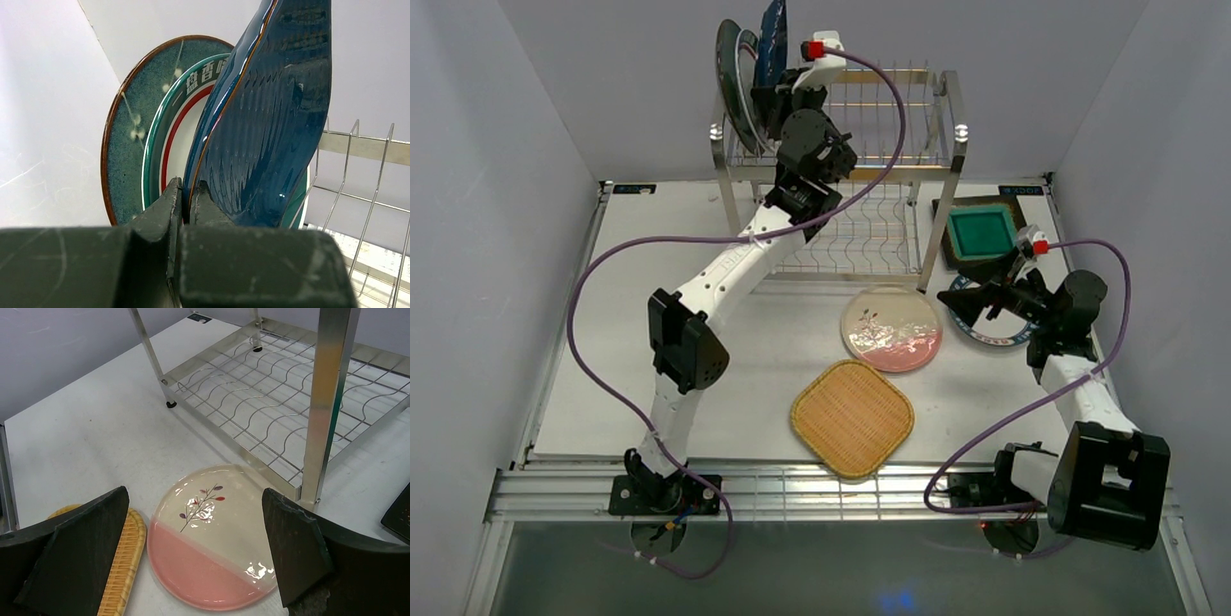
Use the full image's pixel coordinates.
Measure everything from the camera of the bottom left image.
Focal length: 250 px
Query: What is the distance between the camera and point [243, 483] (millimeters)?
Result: The depth is 388 mm.
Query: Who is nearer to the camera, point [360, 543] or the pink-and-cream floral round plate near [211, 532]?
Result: Point [360, 543], I think.
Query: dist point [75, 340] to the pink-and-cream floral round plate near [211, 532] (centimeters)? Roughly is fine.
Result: It comes to 75 cm.
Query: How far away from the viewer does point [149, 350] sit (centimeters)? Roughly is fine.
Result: The depth is 47 cm.
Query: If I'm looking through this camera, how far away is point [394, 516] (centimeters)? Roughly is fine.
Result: Estimated at 29 cm.
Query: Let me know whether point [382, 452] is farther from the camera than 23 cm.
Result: yes
